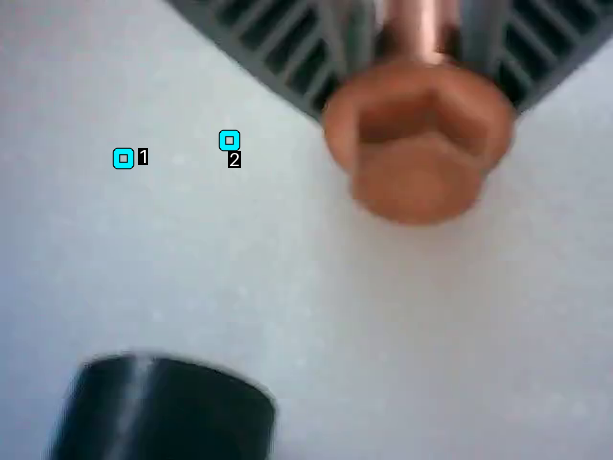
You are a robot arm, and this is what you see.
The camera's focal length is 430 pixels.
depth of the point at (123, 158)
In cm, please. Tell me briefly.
The point at (123, 158) lies at roughly 10.2 cm from the camera.
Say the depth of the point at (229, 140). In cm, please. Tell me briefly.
Seen from the camera, the point at (229, 140) lies at a depth of 9.9 cm.
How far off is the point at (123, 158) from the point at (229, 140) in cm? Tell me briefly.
The point at (229, 140) and the point at (123, 158) are 2.6 cm apart.
